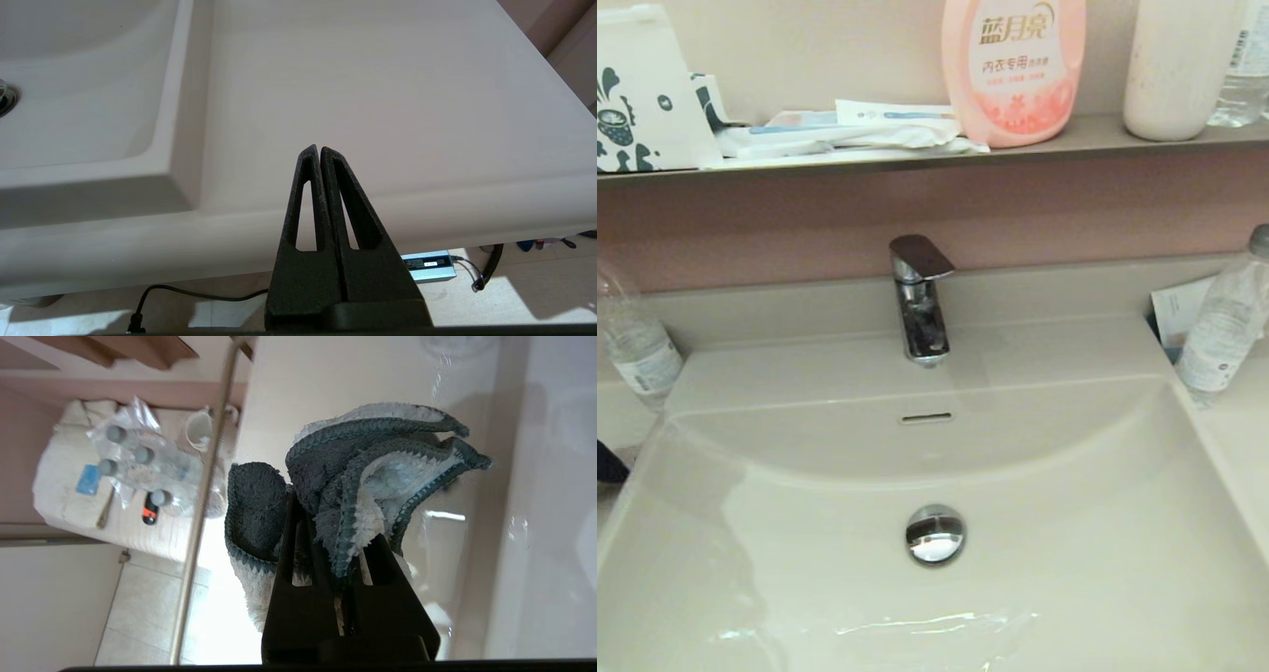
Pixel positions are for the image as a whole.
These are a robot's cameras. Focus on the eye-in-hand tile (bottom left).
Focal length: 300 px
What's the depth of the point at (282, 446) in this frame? 34.4 centimetres
